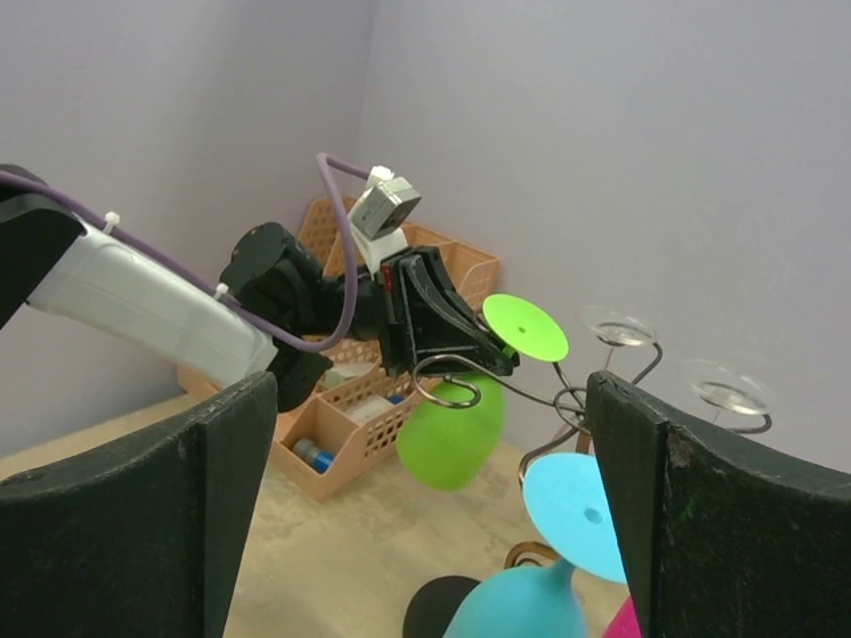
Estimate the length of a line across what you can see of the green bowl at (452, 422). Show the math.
Actual span ≈ 11.1 cm
Edges: (417, 479), (491, 380)
Span in pixels = √((491 - 417)² + (479 - 380)²) = 124 px
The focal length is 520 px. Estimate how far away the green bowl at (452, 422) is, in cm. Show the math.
Depth = focal length × actual span / span in pixels = 520 × 11.1 / 124 = 46.5 cm
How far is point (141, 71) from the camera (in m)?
0.599
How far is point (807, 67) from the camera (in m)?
0.531
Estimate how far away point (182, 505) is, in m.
0.095
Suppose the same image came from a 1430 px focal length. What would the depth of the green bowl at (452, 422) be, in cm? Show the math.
Depth = focal length × actual span / span in pixels = 1430 × 11.1 / 124 = 128.0 cm
